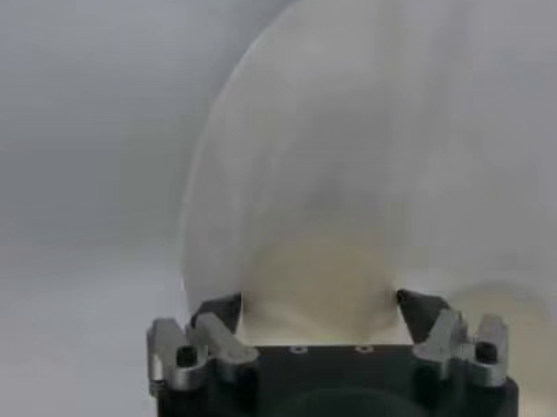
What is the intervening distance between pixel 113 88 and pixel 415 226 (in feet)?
0.565

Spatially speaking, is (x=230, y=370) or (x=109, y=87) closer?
(x=230, y=370)

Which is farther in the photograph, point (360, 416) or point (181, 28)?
point (181, 28)

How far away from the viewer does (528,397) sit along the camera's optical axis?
0.870 ft

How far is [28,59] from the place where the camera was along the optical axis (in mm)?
223

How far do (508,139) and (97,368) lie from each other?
25.1 centimetres

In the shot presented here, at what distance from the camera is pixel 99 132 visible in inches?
9.03

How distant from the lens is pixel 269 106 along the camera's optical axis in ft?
0.746

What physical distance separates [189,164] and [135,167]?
0.027 m

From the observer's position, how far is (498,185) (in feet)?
0.819

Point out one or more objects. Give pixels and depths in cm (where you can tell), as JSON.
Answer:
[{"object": "plate", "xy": [476, 103], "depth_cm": 24.2}, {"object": "baozi", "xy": [317, 282]}]

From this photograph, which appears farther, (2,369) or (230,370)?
(2,369)

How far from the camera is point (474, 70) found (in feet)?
0.784

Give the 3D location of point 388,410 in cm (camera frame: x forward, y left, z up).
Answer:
(12.8, -3.1, -5.7)

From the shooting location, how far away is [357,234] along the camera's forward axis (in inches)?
9.62

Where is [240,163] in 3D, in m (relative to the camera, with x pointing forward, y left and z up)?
(0.229, 0.019, 0.023)

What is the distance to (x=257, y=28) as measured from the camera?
0.759 feet

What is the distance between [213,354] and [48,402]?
0.132 meters
